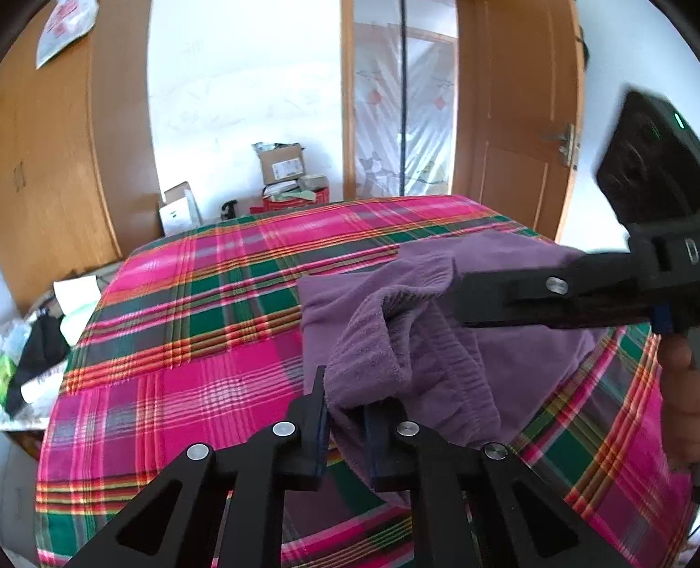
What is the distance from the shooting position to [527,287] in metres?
0.074

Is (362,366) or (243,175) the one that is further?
(243,175)

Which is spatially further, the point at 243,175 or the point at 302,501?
the point at 243,175

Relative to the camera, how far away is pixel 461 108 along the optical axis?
1.477 metres

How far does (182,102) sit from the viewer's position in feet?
3.105

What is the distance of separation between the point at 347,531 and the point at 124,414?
0.189 metres

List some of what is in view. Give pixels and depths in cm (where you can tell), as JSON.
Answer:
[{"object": "wooden wardrobe", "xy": [44, 169]}, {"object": "purple garment", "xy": [424, 334]}, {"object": "wooden door", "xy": [521, 114], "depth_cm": 96.7}]

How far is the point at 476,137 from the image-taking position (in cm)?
140.7

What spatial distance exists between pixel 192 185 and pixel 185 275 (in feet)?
3.685

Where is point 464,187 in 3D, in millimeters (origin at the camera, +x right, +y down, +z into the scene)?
(741, -633, 1661)

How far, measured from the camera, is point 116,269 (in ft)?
2.062

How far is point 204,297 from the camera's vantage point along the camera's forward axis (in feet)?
0.945

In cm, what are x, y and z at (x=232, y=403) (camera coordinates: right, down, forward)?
(-8.4, 8.5, 17.8)

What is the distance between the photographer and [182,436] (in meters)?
0.150

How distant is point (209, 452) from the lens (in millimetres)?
61

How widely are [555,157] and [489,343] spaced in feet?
3.718

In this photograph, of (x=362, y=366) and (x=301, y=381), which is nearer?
(x=362, y=366)

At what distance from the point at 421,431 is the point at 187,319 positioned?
0.861 feet
